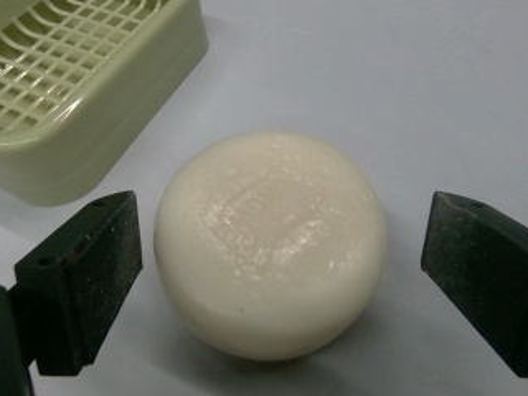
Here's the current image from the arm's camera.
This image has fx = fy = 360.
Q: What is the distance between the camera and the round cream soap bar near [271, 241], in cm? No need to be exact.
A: About 9 centimeters.
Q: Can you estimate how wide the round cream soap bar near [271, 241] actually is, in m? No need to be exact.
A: Roughly 0.06 meters.
